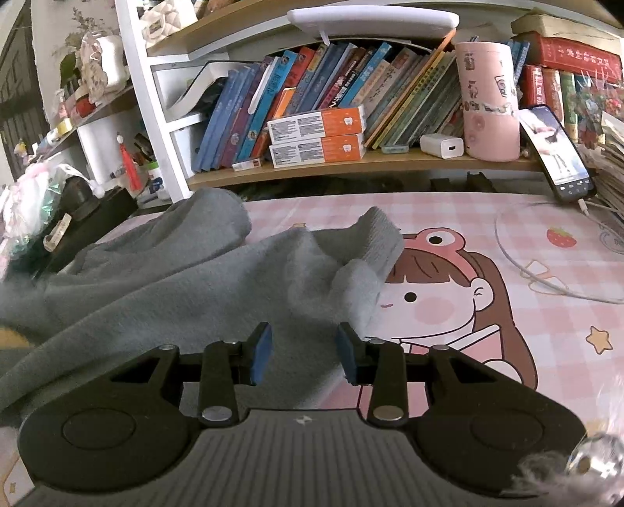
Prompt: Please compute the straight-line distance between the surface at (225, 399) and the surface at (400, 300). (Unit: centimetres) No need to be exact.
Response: 17 centimetres

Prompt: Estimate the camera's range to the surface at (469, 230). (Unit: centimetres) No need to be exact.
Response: 26 centimetres

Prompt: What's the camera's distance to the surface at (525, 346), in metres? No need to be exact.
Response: 0.14 metres

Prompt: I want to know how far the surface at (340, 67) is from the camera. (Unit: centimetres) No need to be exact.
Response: 38 centimetres

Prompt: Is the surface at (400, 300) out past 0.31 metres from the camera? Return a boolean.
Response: false

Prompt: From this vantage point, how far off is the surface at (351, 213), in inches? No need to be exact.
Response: 14 inches

